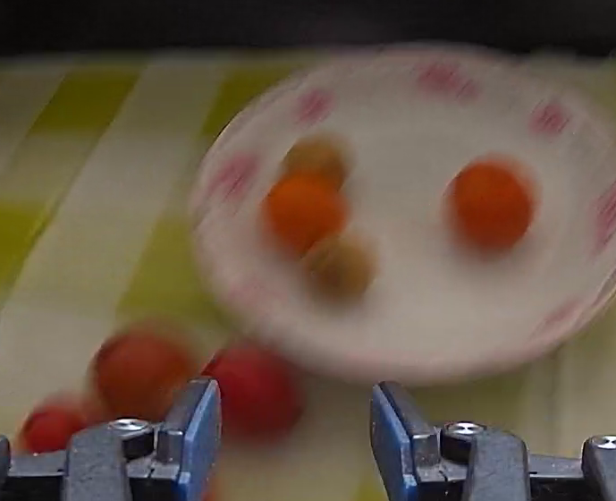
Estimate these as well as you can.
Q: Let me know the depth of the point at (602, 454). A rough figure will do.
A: 9 centimetres.
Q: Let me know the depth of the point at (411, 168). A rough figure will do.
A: 30 centimetres.
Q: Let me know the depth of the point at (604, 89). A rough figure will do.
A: 33 centimetres.
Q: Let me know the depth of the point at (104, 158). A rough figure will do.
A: 35 centimetres.
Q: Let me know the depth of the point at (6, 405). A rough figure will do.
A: 25 centimetres.
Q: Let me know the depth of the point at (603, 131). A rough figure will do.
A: 27 centimetres.
